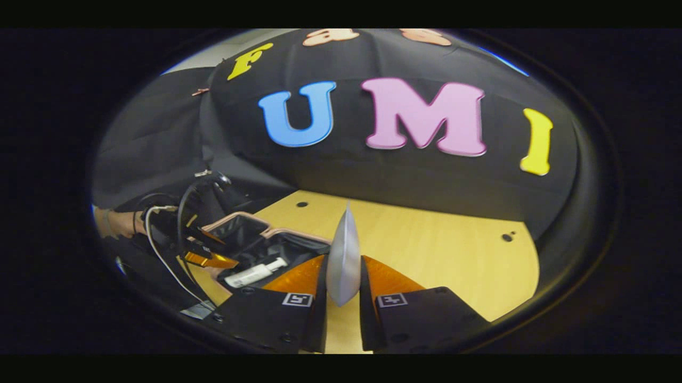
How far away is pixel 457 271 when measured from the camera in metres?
0.317

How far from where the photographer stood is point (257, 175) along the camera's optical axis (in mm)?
730

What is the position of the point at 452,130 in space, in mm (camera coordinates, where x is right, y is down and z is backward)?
(351, -264, -352)

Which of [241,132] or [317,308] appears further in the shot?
[241,132]

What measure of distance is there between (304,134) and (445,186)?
0.575 metres

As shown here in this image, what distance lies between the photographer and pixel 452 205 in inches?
20.49

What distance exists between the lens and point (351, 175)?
63.0cm

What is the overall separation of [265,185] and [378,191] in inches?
22.51

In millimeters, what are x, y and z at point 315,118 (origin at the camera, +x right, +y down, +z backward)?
(-96, -353, -501)

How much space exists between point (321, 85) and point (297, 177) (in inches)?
19.43

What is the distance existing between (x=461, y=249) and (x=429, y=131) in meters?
0.435

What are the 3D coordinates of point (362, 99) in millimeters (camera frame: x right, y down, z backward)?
(66, -382, -404)

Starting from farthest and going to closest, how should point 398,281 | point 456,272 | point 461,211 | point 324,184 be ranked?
point 324,184
point 461,211
point 456,272
point 398,281

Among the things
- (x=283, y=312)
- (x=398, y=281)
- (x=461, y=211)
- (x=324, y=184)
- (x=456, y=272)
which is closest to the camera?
(x=283, y=312)

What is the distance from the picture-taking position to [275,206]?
0.706m

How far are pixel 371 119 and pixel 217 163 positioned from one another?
0.744 meters

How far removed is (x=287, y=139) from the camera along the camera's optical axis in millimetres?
582

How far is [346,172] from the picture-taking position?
630 mm

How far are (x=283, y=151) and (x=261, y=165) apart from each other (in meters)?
0.141

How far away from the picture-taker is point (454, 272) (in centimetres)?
31.9

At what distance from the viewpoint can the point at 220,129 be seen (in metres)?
0.463
